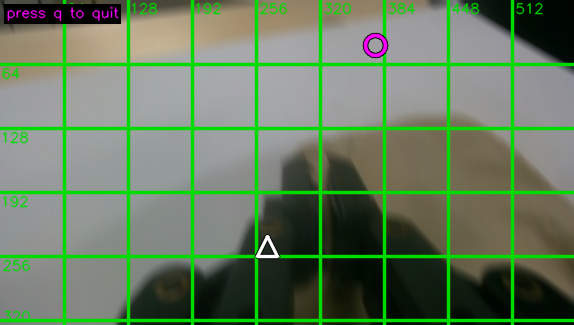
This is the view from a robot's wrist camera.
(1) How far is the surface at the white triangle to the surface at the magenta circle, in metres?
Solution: 0.320
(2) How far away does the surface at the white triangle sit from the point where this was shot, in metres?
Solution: 0.065
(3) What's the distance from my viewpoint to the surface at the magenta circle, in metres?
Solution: 0.328
